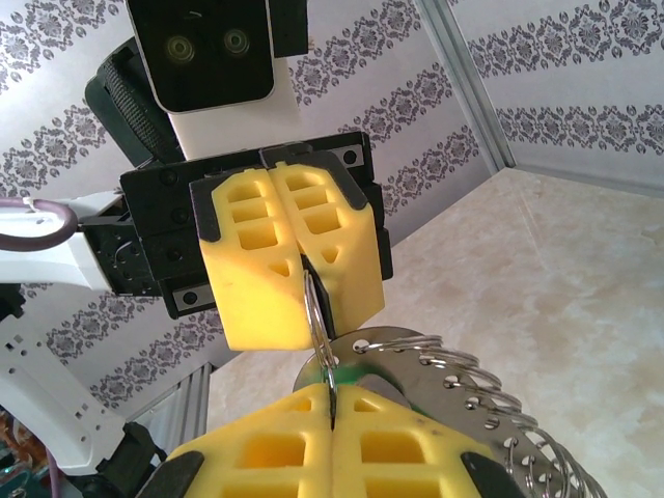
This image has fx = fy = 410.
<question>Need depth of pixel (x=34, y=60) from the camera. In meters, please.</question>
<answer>0.612</answer>
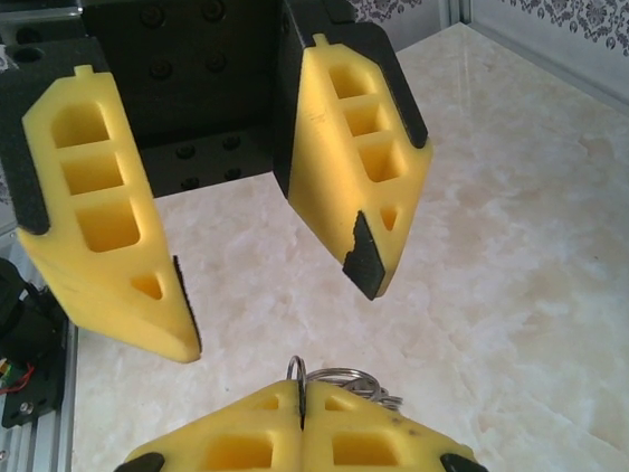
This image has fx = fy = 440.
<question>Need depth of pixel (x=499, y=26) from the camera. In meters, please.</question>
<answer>0.704</answer>
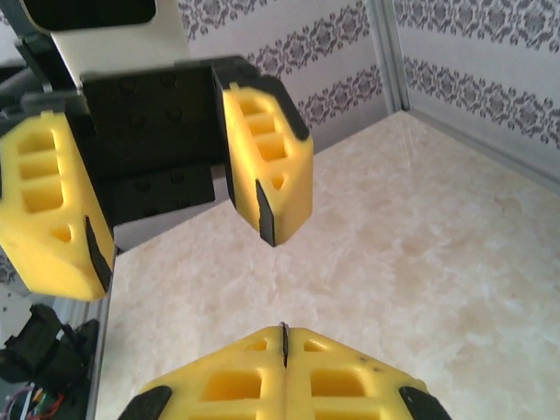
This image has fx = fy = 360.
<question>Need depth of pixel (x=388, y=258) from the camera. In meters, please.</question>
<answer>0.509</answer>
